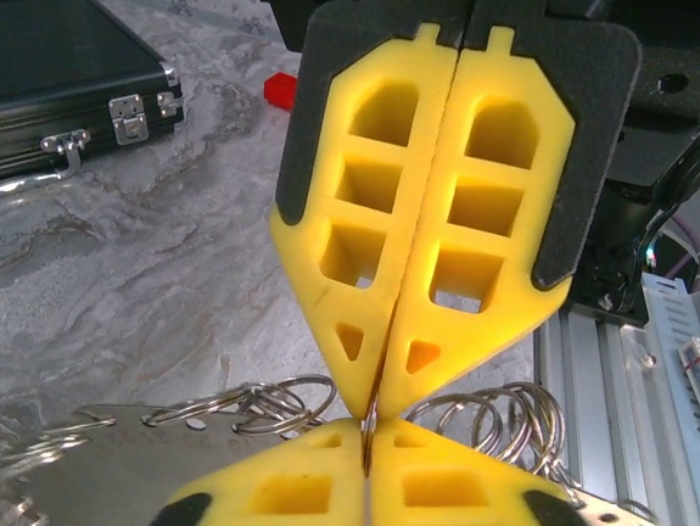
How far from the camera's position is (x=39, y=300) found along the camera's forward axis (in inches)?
12.24

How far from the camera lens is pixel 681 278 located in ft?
1.39

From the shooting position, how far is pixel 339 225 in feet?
0.27

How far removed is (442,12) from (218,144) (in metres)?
0.41

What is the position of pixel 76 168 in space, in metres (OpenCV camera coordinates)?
(-0.222, -0.077, 0.388)

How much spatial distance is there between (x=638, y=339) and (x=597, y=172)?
35.3 centimetres

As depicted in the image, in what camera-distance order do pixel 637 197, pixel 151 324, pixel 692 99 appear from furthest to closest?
pixel 637 197
pixel 151 324
pixel 692 99

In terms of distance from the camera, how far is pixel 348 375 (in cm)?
8.2

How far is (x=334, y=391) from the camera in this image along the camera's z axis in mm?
284

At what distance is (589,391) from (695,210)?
1.006ft

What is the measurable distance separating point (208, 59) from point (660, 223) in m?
0.51

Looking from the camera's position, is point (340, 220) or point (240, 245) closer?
point (340, 220)

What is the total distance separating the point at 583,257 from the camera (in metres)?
0.39

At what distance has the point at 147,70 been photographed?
39.6cm

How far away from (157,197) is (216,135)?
103 mm

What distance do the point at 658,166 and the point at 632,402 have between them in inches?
10.44

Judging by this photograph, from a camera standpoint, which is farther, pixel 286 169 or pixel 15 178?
pixel 15 178

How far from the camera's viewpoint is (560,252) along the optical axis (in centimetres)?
7.2

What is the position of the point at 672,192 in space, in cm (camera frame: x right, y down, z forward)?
(24.3, -5.3, 35.3)

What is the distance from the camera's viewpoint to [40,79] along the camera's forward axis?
365 millimetres

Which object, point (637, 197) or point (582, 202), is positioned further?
point (637, 197)

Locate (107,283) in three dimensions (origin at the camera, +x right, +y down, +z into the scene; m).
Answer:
(-0.166, 0.014, 0.328)

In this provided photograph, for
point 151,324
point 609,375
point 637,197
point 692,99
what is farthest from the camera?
point 637,197
